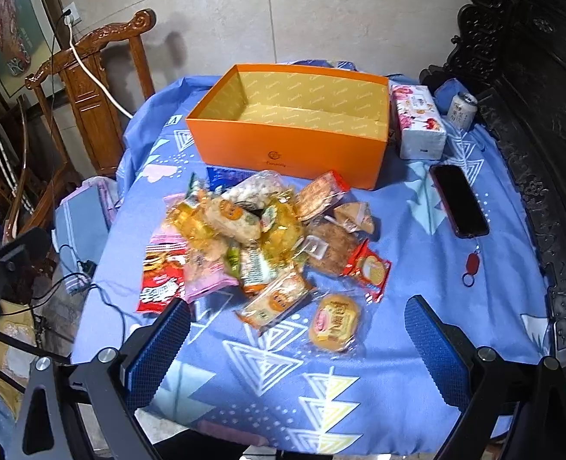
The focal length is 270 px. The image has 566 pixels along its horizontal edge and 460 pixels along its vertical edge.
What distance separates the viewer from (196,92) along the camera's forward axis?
669mm

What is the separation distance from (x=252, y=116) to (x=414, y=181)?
1.269 ft

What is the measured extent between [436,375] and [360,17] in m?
0.700

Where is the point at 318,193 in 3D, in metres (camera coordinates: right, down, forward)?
(0.051, -0.054, 0.384)

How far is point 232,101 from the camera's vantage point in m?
0.545

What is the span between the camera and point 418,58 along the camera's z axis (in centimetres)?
52.3

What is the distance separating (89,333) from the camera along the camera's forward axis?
35.0cm

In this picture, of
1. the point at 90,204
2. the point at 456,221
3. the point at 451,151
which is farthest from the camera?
the point at 90,204

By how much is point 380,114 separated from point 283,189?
0.960ft

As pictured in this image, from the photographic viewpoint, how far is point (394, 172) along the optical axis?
1.496 feet

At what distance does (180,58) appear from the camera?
633 millimetres

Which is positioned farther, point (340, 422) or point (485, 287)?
point (485, 287)

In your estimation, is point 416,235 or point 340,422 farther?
point 416,235

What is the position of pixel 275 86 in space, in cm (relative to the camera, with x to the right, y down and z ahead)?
(-2.0, -32.3, 54.2)

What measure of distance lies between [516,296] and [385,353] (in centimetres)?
25.0

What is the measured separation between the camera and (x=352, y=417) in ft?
0.880

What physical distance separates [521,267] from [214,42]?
885mm

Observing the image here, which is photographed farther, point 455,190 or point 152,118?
point 152,118

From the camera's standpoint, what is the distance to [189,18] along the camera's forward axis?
0.518 metres

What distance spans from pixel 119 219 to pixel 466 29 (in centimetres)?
85.1

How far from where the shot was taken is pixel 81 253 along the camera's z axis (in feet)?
2.191

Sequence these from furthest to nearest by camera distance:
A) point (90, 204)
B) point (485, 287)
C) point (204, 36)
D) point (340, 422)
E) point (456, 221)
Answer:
point (90, 204)
point (204, 36)
point (456, 221)
point (485, 287)
point (340, 422)

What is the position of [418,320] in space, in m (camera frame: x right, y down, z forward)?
(0.055, 0.038, 0.095)
